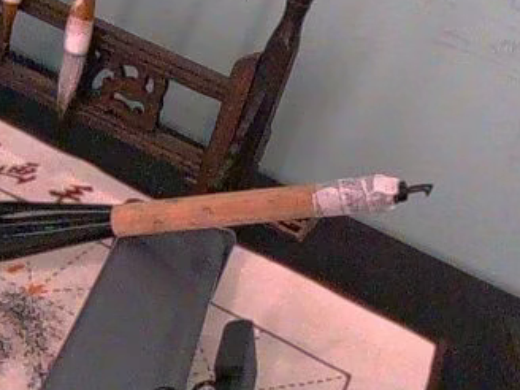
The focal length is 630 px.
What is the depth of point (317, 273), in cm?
38.0
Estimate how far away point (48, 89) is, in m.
0.336
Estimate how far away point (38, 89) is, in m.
0.336
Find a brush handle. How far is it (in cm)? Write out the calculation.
Location: (371, 192)
Endpoints: (112, 219), (401, 191)
Size in the image = √((401 - 112)² + (219 - 191)²) = 290 px
Real size ≈ 11.4 cm
Distance from the camera = focal length · real size / size in the image = 630 · 11.4 / 290 = 24.8 cm
